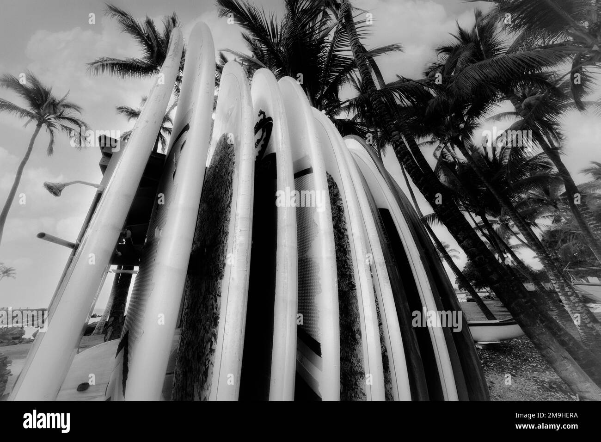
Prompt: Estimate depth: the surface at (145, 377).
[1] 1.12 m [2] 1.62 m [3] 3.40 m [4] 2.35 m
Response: 2

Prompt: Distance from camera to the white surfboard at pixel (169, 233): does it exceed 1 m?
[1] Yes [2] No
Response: 1

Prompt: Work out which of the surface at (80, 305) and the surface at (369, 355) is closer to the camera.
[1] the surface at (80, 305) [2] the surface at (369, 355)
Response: 1

